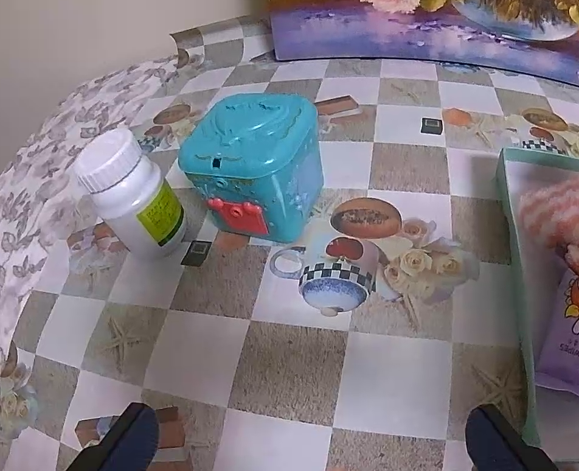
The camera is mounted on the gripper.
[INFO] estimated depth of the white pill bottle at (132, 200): 250 mm.
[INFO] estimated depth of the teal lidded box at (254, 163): 215 mm.
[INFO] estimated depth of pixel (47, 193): 423 mm.
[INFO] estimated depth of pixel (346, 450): 182 mm.
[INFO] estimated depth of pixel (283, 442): 192 mm.
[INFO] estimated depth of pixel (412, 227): 267 mm.
